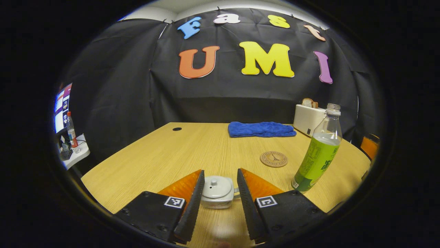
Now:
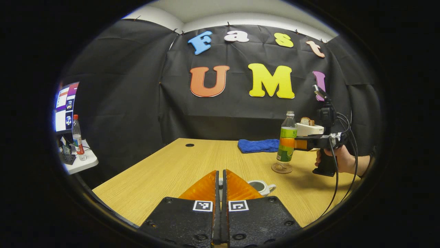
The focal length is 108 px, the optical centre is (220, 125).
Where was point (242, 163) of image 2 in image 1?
[226, 149]
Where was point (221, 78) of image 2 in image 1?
[210, 58]
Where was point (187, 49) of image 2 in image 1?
[177, 35]
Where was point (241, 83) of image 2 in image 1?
[232, 62]
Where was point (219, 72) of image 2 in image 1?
[208, 52]
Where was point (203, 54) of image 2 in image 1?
[192, 37]
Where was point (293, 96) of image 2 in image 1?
[292, 75]
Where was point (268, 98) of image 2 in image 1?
[264, 76]
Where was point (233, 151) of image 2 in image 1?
[221, 135]
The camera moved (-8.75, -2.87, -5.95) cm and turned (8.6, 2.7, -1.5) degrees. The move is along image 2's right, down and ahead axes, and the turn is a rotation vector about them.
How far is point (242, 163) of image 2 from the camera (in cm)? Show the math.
Same point in image 1: (226, 149)
Lens distortion: too large to triangulate
Depth ~ 40.0 cm
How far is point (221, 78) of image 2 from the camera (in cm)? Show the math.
Same point in image 1: (210, 58)
Lens distortion: too large to triangulate
Depth ~ 71.1 cm
